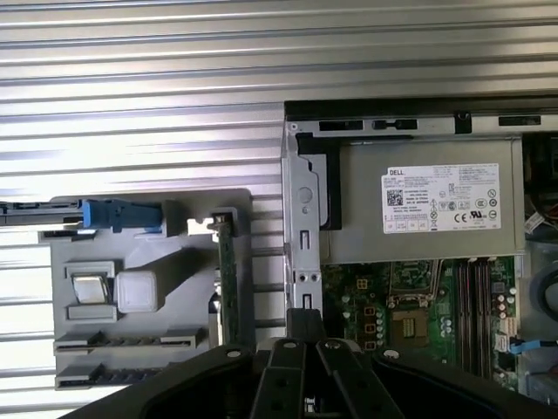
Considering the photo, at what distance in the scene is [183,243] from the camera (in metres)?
0.37

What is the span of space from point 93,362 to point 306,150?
0.33 m

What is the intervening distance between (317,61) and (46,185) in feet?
1.07

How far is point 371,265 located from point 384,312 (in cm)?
5.3

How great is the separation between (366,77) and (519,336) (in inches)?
12.96

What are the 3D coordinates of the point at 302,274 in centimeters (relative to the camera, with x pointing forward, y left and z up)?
(20.5, -1.4, -3.6)

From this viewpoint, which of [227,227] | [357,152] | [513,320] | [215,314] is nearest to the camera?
[357,152]

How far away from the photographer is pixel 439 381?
0.09 metres

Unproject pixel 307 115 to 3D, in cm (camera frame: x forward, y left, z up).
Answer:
(20.8, -1.7, 5.9)

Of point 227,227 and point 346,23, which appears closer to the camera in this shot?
point 227,227

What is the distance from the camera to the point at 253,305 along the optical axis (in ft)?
1.23

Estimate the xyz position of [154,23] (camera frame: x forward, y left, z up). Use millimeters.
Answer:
(373, 136, 207)

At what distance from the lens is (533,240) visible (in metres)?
0.36

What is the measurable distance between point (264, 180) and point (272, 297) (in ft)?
0.42

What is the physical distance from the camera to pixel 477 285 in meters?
0.36

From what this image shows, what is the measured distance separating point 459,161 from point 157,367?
34.9 cm

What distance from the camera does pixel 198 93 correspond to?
374 mm

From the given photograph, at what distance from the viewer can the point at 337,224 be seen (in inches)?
8.24

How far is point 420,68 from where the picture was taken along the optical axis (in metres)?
0.37

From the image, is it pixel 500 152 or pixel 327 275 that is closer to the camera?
pixel 500 152

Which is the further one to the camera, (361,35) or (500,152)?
(361,35)

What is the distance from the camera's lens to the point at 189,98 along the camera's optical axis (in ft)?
1.23

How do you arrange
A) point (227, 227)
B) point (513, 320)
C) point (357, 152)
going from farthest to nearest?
point (513, 320), point (227, 227), point (357, 152)
